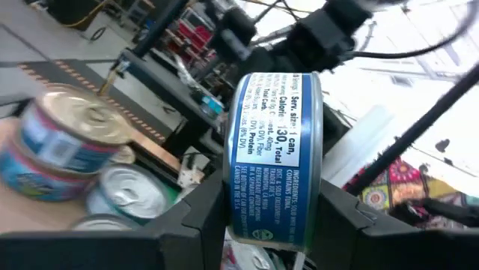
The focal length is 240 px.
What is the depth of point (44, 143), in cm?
20.1
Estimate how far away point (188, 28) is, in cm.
449.9
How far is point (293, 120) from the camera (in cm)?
8.4
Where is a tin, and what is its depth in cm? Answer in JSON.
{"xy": [129, 195], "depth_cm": 26.7}
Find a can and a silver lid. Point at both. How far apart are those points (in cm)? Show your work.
Can: at (273, 145), depth ≈ 8.2 cm
Silver lid: at (70, 105), depth ≈ 22.6 cm
Difference in the image plane ≈ 17.5 cm
Depth difference = 22.6 - 8.2 = 14.4 cm
Distance = sqrt(difference in the image plane^2 + depth difference^2) = sqrt(17.5^2 + 14.4^2) = 22.7 cm
